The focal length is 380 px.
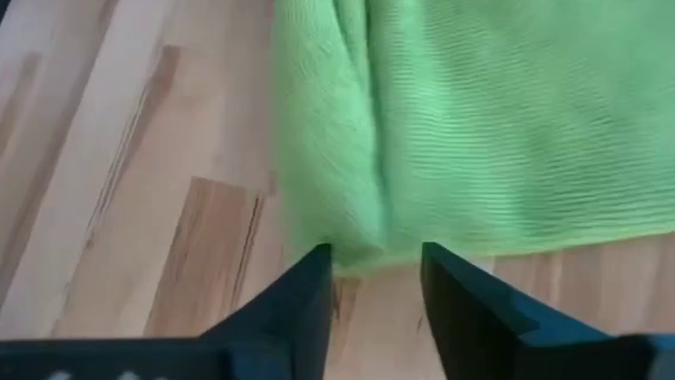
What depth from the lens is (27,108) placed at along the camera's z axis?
21.9cm

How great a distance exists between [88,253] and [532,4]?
0.732 feet

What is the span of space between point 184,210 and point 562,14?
17.4 cm

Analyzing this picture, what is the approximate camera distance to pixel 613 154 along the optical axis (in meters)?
0.12

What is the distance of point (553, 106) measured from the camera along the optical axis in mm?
130

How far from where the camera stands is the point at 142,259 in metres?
0.17

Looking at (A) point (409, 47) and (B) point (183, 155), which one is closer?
(A) point (409, 47)

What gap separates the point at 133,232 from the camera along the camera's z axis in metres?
0.18

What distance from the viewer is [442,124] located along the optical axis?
0.14m

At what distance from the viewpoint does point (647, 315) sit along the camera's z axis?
0.11 m

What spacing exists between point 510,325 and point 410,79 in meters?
0.10

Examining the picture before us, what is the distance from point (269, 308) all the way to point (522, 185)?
0.10 metres

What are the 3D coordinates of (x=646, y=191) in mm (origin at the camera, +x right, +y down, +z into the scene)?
(98, 1, 117)

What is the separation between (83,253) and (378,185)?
149 mm

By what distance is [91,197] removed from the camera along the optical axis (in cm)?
18.9

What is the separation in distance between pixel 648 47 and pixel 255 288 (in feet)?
0.55

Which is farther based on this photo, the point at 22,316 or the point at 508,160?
the point at 22,316

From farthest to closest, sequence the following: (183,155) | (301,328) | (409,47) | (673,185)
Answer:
1. (183,155)
2. (409,47)
3. (673,185)
4. (301,328)

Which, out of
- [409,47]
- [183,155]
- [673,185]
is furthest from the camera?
[183,155]

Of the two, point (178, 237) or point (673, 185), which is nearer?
point (673, 185)

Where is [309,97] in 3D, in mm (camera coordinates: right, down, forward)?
(-11, -37, 152)

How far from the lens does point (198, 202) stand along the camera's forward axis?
0.558 feet

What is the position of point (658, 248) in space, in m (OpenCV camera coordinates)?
(0.100, 0.018, 0.115)
